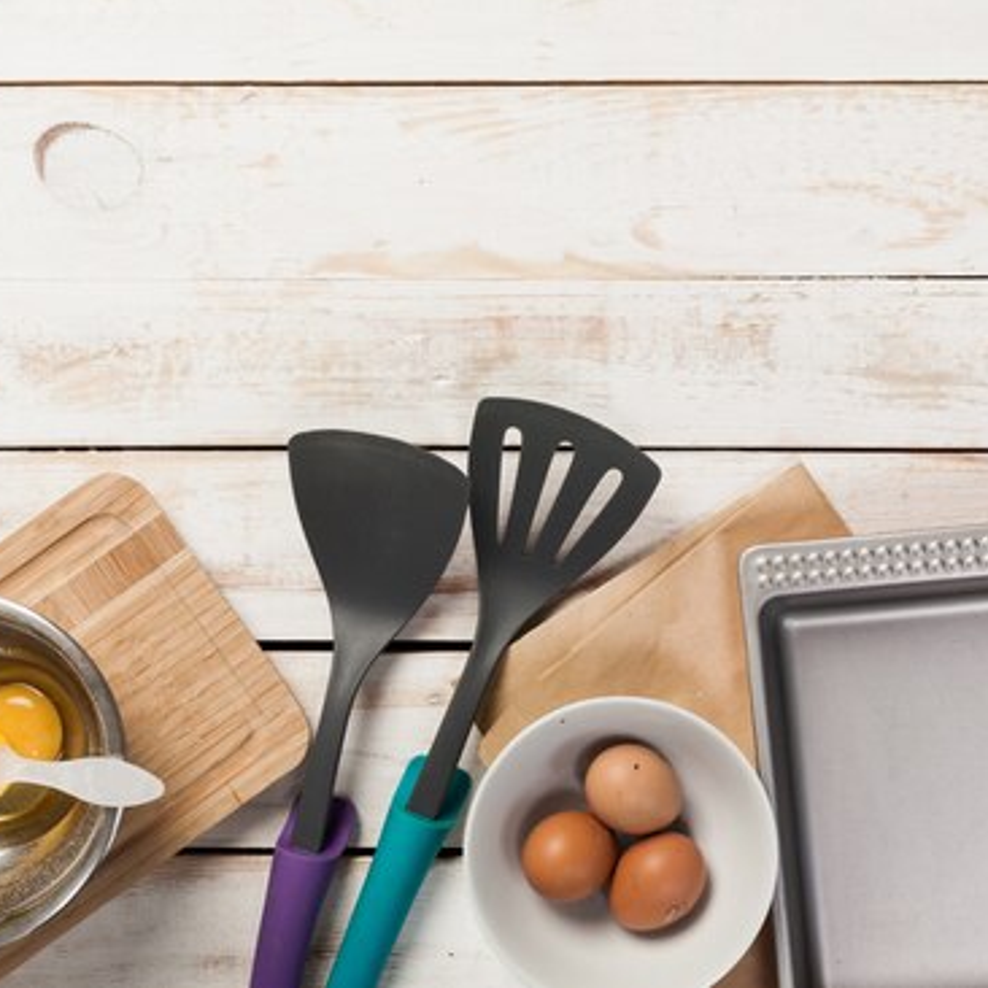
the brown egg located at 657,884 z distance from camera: 1.2 metres
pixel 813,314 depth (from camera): 1.3 metres
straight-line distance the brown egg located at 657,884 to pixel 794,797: 0.1 metres
